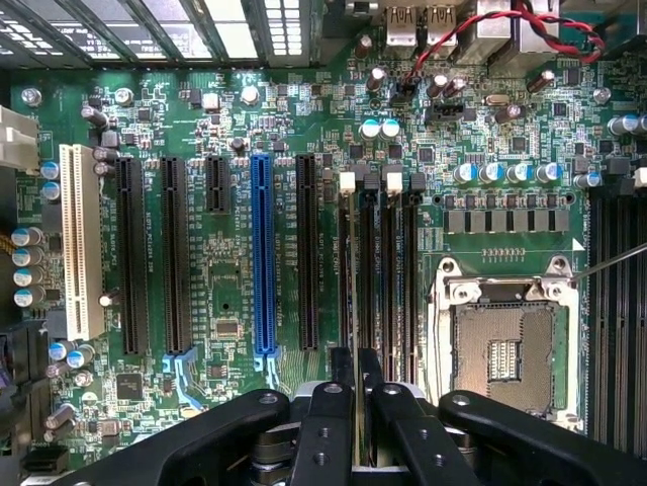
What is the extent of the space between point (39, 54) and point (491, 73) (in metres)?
0.203

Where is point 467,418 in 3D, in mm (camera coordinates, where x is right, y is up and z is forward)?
(36, -42, 97)

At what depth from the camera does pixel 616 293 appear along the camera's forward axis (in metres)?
0.197

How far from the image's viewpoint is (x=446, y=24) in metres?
0.174

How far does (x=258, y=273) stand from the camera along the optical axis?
7.17 inches

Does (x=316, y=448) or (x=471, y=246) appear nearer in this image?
(x=316, y=448)

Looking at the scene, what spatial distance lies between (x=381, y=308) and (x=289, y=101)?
108mm

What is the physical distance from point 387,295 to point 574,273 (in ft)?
0.311

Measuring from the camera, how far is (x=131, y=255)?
183 mm

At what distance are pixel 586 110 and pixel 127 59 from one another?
21.9 cm

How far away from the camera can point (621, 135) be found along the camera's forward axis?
194mm

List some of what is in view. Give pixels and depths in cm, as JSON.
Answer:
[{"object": "motherboard", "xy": [233, 151], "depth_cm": 18.8}, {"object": "processor socket", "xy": [503, 355], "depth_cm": 19.5}]

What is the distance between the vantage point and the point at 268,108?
0.188 m

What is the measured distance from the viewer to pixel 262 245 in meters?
0.183

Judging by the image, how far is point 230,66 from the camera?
18.6cm

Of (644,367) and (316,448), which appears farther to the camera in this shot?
(644,367)

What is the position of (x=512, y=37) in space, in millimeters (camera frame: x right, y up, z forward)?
(79, 88, 165)
